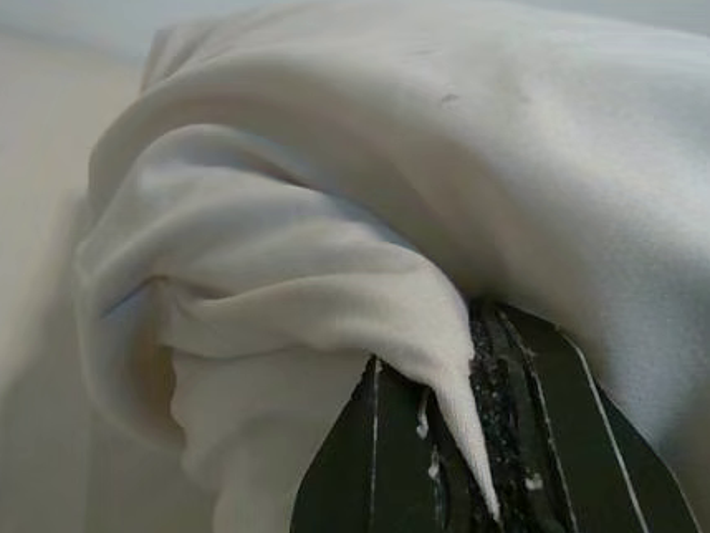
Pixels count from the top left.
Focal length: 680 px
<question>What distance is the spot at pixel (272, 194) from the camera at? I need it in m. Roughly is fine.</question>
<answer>~0.12 metres</answer>
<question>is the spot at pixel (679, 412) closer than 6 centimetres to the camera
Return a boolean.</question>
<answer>False</answer>
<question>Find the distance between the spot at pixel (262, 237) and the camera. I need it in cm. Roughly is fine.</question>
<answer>~12 centimetres</answer>
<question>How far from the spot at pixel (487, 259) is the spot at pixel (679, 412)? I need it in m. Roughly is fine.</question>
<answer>~0.03 metres</answer>
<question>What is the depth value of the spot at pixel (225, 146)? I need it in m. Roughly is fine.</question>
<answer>~0.13 metres</answer>
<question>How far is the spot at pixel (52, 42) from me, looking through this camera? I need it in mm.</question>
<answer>~858 millimetres</answer>
